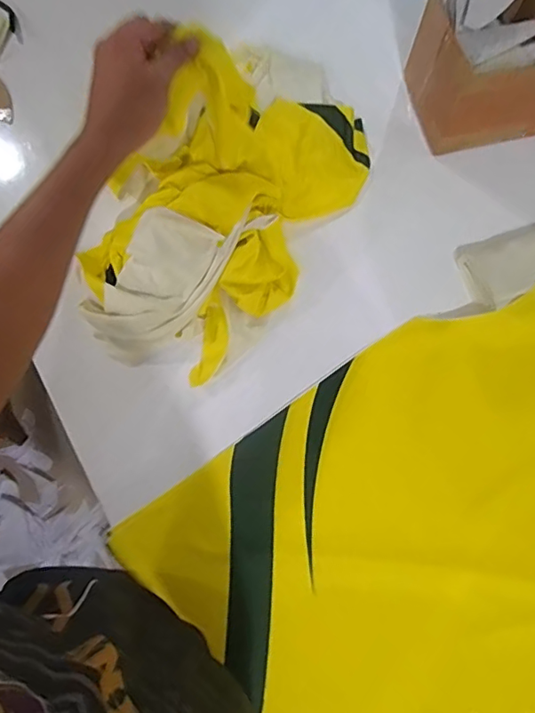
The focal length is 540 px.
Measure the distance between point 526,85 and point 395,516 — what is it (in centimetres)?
56.0

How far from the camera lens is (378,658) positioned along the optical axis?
2.022ft

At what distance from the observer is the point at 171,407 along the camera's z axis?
2.259ft

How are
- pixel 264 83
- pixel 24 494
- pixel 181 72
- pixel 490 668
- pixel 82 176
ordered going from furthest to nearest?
1. pixel 24 494
2. pixel 264 83
3. pixel 490 668
4. pixel 181 72
5. pixel 82 176

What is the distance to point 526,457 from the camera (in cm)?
66.4

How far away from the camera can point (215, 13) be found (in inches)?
32.93

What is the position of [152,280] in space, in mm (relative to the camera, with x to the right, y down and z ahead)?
(-144, -95, 672)

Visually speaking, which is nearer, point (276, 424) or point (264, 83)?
point (276, 424)

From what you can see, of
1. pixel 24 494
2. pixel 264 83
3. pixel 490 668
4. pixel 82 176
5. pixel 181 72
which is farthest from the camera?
pixel 24 494

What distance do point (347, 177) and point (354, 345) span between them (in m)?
0.245

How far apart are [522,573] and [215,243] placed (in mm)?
541

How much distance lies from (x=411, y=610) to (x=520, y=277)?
43.2 centimetres

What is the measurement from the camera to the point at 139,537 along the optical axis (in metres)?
0.645

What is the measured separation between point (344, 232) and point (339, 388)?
0.713 ft

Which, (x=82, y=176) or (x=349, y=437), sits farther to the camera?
(x=349, y=437)

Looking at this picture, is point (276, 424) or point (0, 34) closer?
point (276, 424)

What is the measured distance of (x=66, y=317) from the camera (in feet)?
2.517

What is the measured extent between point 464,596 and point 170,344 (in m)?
0.472

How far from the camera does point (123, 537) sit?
0.645 metres

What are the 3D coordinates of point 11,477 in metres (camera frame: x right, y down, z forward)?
(-0.717, 0.339, 1.503)

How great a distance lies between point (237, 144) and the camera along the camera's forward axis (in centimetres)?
64.0

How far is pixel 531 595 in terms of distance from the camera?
62.4 centimetres

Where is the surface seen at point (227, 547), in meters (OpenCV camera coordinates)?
(-0.049, 0.230, 0.649)
